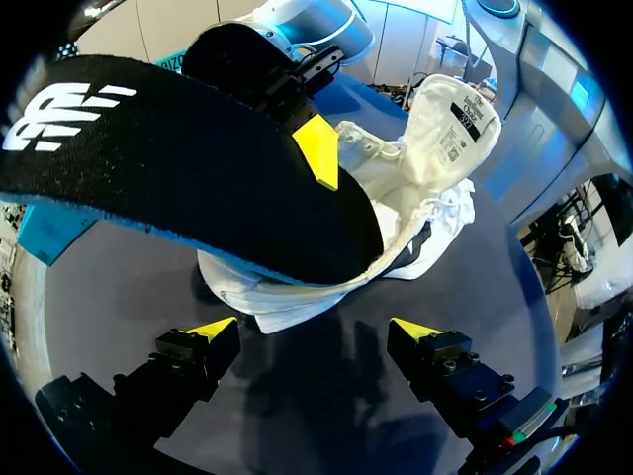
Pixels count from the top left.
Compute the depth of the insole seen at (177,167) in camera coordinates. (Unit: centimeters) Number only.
4.6
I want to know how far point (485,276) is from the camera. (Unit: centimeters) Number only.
20.1
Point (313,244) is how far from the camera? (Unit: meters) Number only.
0.086
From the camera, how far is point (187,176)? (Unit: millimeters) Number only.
48
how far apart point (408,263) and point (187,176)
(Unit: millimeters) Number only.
167
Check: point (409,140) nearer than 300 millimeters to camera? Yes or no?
yes
